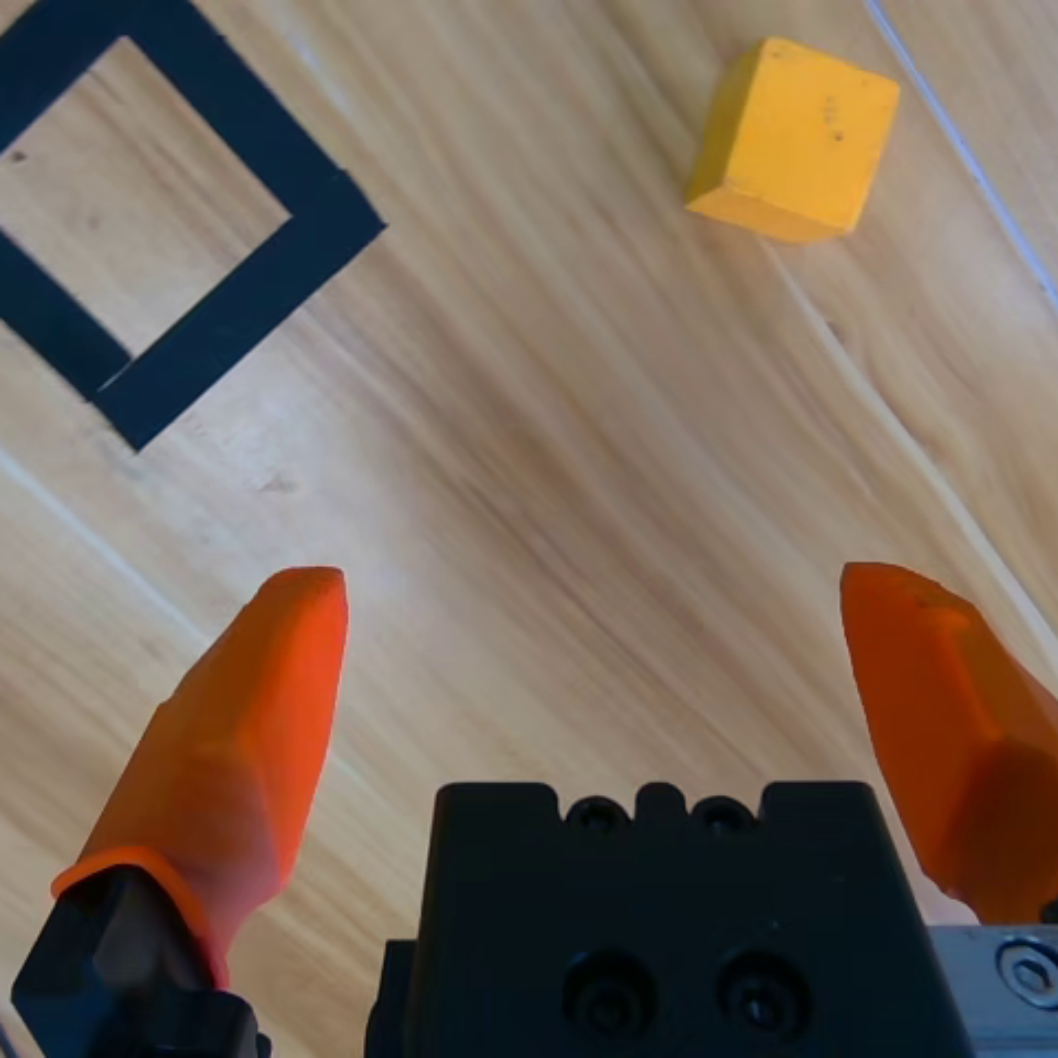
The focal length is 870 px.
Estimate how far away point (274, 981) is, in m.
0.310
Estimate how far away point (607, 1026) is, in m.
0.069
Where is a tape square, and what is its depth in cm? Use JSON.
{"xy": [243, 309], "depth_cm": 25.5}
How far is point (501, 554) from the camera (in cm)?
28.4
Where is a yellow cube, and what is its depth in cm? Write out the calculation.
Position in the image: (796, 139)
Endpoints: (761, 235), (821, 53)
Size in the image = √((821 − 761)² + (235 − 53)²) = 192 px
Physical size ≈ 5.1 cm
Distance = focal length × physical size / size in the image = 870 × 5.1 / 192 = 23.1 cm
